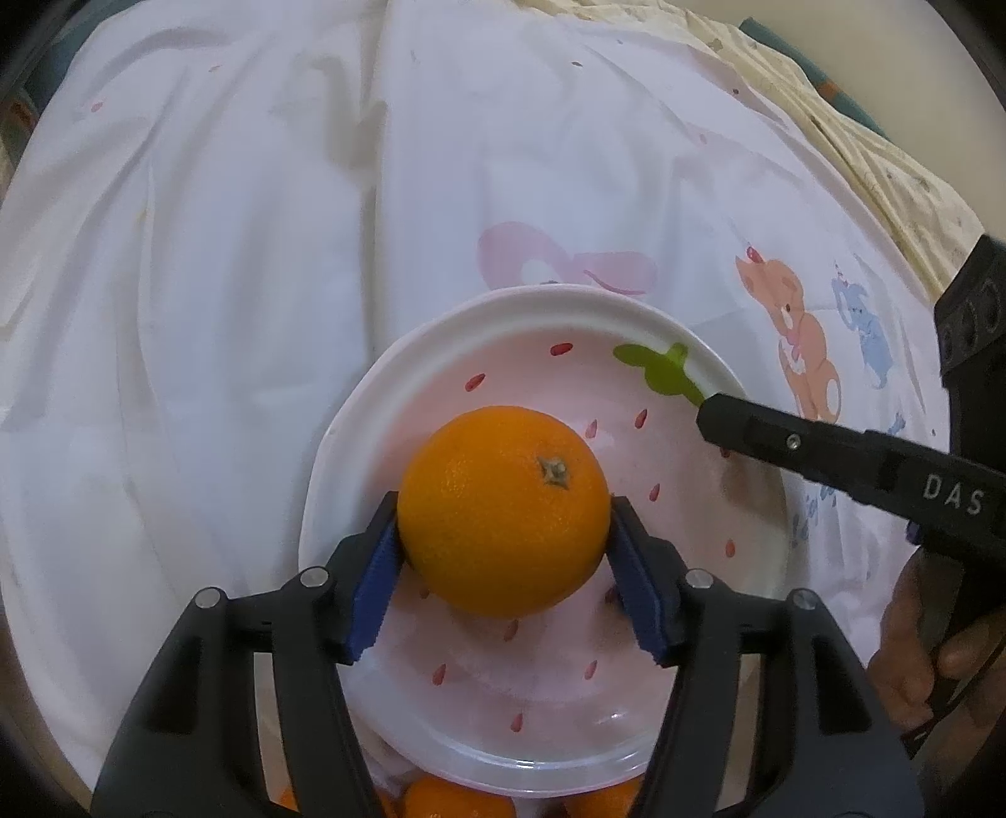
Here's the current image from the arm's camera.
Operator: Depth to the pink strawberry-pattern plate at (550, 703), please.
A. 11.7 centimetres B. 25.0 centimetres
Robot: A.
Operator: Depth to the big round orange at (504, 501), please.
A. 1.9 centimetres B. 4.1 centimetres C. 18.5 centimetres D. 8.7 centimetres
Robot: D.
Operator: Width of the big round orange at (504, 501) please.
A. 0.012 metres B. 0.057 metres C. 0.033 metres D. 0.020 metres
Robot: B.
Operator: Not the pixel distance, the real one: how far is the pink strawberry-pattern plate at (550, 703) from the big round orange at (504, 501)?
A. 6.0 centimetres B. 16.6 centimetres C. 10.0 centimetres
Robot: C.
